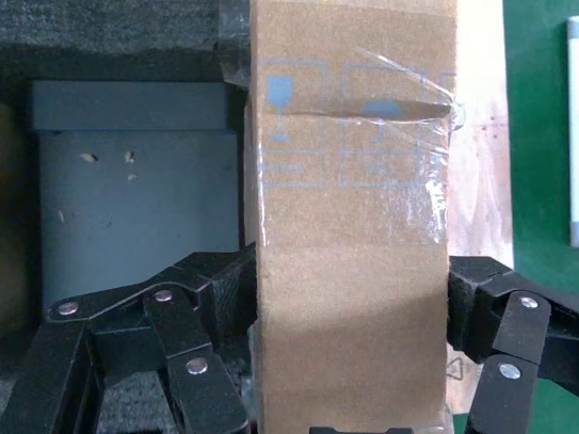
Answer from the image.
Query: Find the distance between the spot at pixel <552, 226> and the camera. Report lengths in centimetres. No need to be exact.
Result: 40 cm.
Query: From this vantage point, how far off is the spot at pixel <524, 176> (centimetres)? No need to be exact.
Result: 40 cm.
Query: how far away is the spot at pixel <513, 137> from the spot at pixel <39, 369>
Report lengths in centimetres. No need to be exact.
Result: 40 cm.
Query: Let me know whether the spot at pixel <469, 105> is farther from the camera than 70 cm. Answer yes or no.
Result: No.
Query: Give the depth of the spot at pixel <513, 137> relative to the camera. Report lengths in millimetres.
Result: 395 mm.
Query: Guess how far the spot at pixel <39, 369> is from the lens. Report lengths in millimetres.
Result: 87 mm.
